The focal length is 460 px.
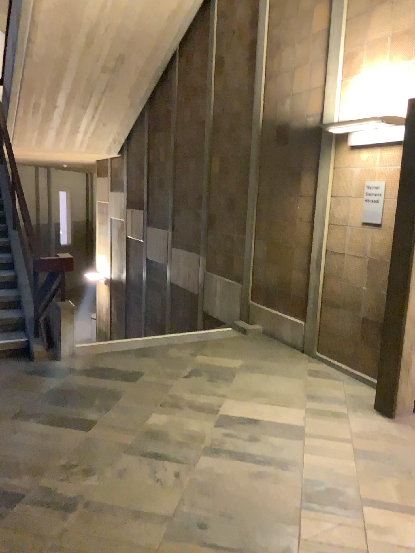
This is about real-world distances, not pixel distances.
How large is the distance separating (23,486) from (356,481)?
5.86 feet

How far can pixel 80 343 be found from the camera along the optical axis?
4.66m

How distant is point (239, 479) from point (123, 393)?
131cm

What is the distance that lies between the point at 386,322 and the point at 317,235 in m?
1.34

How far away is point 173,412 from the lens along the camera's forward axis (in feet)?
10.7

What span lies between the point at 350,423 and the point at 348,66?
9.66 feet

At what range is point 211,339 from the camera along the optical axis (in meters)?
4.94

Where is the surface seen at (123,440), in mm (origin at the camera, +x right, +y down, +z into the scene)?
(-518, 1057, 2854)

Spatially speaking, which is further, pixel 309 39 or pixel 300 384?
pixel 309 39

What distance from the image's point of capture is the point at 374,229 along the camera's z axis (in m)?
3.83

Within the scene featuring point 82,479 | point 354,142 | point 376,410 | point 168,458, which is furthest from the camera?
point 354,142

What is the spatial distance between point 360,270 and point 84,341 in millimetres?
2808

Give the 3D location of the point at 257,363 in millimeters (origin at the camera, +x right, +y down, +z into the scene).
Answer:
(471, 863, 4289)

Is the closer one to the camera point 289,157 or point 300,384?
point 300,384

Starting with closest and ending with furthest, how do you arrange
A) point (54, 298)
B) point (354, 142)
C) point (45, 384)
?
point (45, 384) → point (354, 142) → point (54, 298)

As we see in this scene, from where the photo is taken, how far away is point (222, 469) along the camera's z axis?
261 cm

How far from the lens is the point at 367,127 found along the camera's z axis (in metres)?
3.80

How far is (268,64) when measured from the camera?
491 cm

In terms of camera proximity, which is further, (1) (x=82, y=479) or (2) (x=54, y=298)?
(2) (x=54, y=298)

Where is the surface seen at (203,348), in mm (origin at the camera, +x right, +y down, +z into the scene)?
(-35, 782, 4645)

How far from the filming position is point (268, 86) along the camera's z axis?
4.92 m

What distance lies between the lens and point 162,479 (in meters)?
2.49

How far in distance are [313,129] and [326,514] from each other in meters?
3.37
